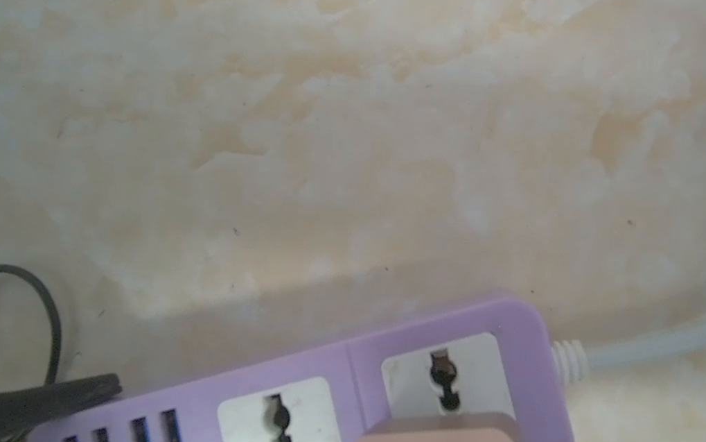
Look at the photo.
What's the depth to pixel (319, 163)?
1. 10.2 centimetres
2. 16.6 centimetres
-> 2
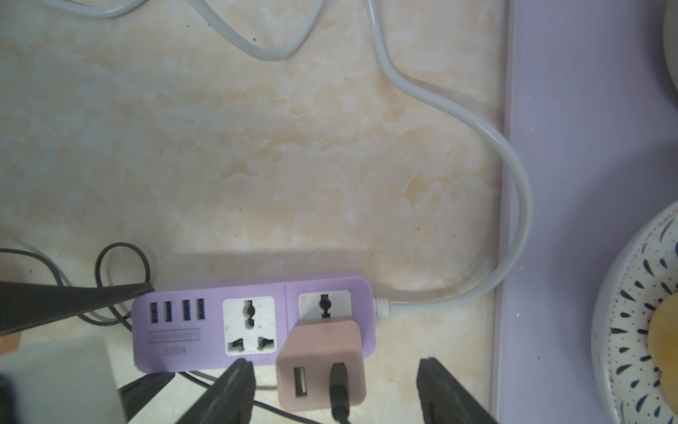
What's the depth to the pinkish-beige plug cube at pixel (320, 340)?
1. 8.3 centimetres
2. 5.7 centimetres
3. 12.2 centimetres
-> 3
